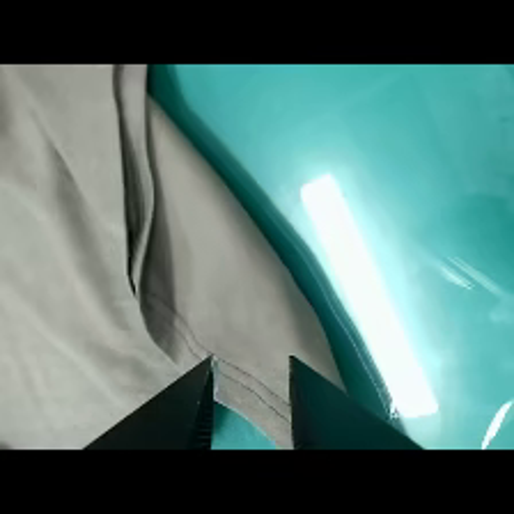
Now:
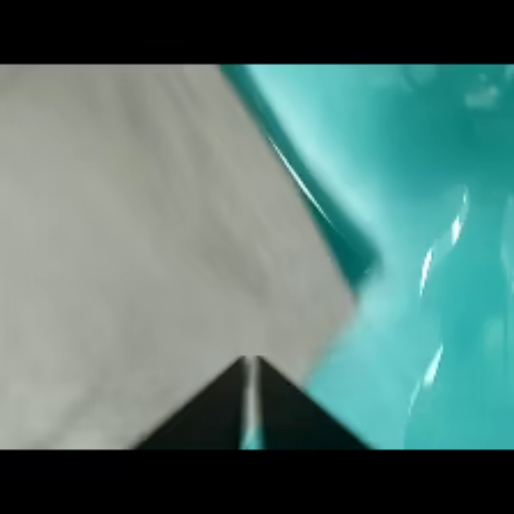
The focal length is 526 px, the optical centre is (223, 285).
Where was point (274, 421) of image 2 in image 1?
on the gripper
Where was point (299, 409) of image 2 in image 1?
on the gripper
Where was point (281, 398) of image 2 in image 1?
on the gripper
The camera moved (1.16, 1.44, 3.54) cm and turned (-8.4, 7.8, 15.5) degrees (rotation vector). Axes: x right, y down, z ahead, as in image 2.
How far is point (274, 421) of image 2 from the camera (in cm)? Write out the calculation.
Match in image 1: it moves with the camera, so can't triangulate
Depth ≈ 12.1 cm
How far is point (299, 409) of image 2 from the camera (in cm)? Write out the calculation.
Match in image 1: it moves with the camera, so can't triangulate
Depth ≈ 12.5 cm
